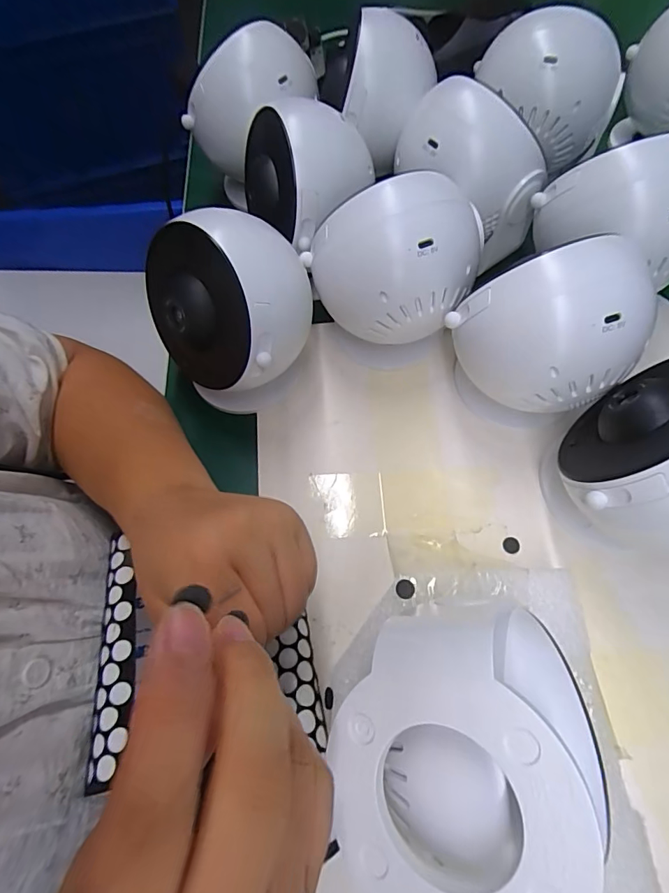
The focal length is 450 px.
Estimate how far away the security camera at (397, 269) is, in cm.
28.6
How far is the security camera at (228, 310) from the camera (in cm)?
29.7
